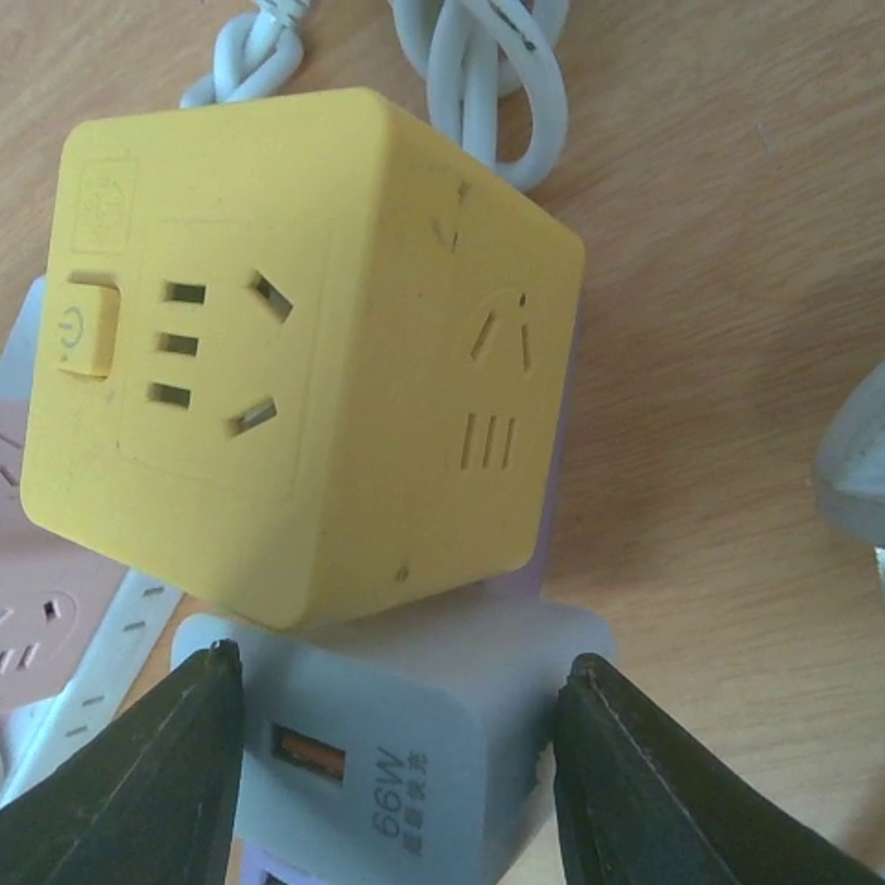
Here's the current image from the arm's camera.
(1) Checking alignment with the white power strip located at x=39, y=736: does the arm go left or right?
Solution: left
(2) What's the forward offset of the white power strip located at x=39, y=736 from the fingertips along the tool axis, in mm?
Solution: 68
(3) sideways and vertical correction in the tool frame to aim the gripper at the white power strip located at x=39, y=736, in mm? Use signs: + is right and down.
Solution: -98, 86
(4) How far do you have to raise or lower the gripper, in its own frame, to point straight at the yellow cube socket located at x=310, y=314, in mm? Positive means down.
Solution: -52
